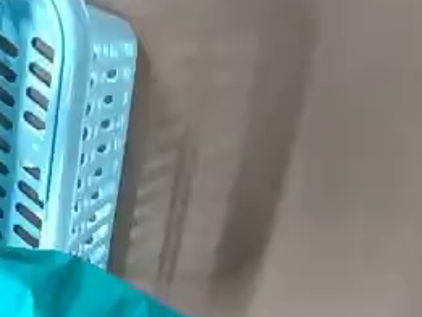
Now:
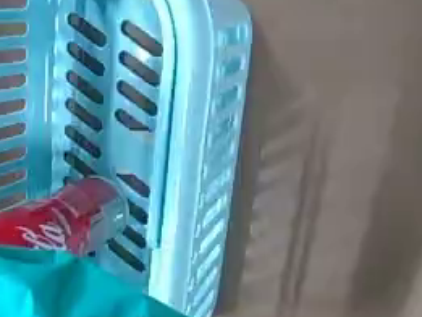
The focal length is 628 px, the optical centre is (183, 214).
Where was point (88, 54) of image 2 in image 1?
[2, 63]
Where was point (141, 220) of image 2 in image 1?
[41, 206]
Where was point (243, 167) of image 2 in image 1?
[129, 160]
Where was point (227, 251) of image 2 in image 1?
[114, 232]
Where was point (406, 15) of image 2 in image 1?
[254, 44]
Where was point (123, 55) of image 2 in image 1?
[33, 66]
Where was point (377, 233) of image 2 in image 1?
[235, 218]
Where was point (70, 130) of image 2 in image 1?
out of view
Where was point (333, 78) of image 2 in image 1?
[201, 91]
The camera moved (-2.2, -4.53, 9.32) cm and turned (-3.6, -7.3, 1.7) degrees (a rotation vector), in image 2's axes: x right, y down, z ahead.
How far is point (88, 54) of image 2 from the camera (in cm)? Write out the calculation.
In image 1: (2, 63)
Lens distortion: small
With the camera's turn undone = (2, 63) rotated by (3.6, 7.3, -1.7) degrees = (79, 30)
Shift in y = 30 - 54 = -24 px
Pixels from centre = 30 - 214 = -184 px
Depth = (focal length * move down - pixels from centre * move ahead) / shift = (628 * (-4.53) - (-184) * 9.32) / (-24) = (-2844.84 - (-1714.88)) / (-24) = -1129.96 / (-24) = 47.1 cm
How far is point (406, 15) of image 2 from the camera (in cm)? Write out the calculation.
In image 1: (254, 44)
Lens distortion: small
With the camera's turn undone = (254, 44) rotated by (3.6, 7.3, -1.7) degrees = (333, -7)
Shift in x = 333 - 406 = -73 px
Pixels from centre = 333 - 183 = 150 px
Depth = (focal length * move right - pixels from centre * move ahead) / shift = (628 * (-2.2) - 150 * 9.32) / (-73) = (-1381.6 - 1398) / (-73) = -2779.6 / (-73) = 38.1 cm
